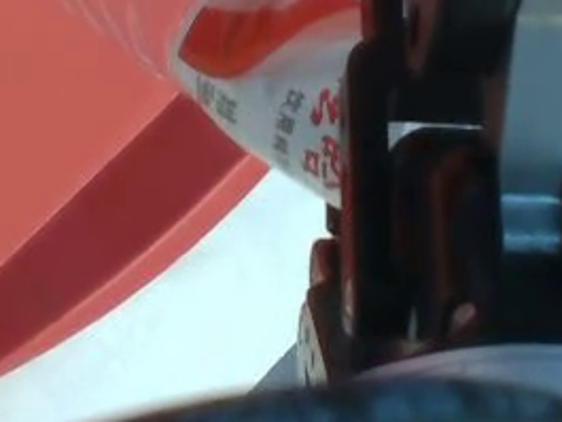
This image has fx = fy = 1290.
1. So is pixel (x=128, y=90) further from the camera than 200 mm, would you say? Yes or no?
Yes.
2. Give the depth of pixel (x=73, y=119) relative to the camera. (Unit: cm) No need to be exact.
41 cm.
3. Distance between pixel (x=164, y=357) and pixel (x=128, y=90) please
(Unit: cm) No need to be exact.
17 cm.
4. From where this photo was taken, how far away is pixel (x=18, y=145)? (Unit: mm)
394 mm.
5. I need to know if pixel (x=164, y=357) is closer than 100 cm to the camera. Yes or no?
Yes.
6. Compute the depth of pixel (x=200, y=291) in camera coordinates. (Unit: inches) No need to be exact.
22 in.
